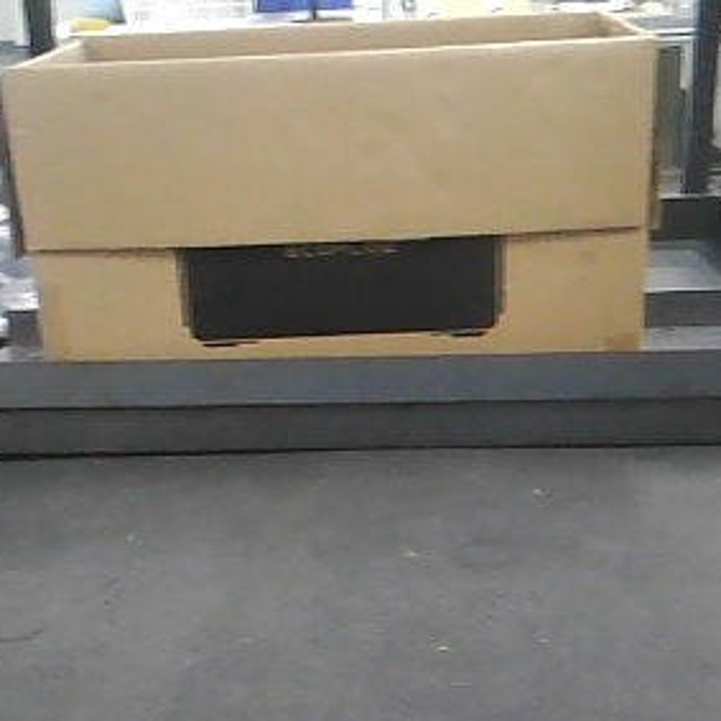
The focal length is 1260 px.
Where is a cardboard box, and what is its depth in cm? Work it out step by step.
Position in the image: (439, 174)
Edge pixels: (19, 196), (648, 179)
Apparent span = √((648 - 19)² + (196 - 179)²) = 629 px
Real span ≈ 44.2 cm
Depth = focal length · real span / apparent span = 1260 · 44.2 / 629 = 88.5 cm
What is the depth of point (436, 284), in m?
0.914
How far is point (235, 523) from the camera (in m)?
0.861
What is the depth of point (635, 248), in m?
0.907
